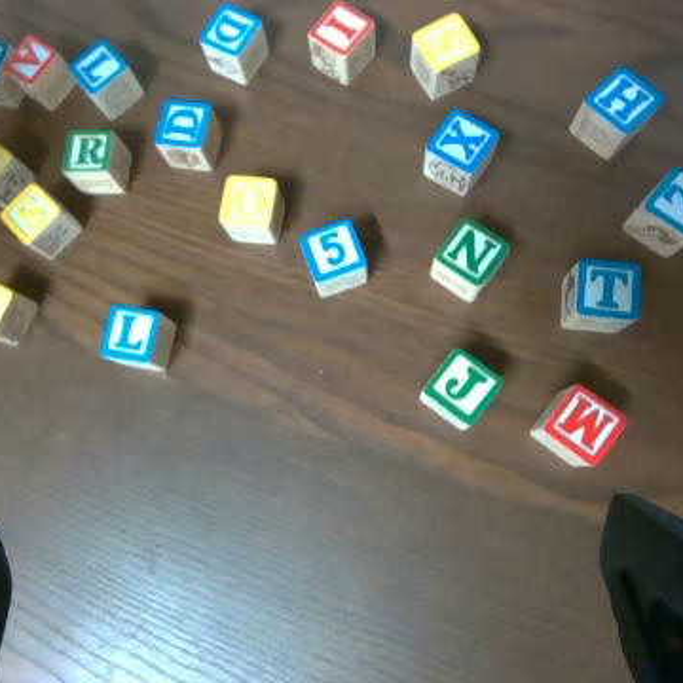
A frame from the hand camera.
Input: Depth of the green-edged cube near (463, 387) from the viewer? (Unit: inches)
Output: 12.4 inches
Input: what's the real distance the blue-framed cube near (463, 143) to the yellow cube near (251, 202)
(Unit: inches)
Output: 4.8 inches
Input: Quick one: is the green-edged cube near (463, 387) under 3 inches wide? Reply YES or NO.
Output: YES
Input: how wide the blue-framed cube near (463, 143) is? (Unit: inches)
Output: 1.3 inches
Input: To pick up the yellow cube near (251, 202), how wide is it across? (Unit: inches)
Output: 1.4 inches
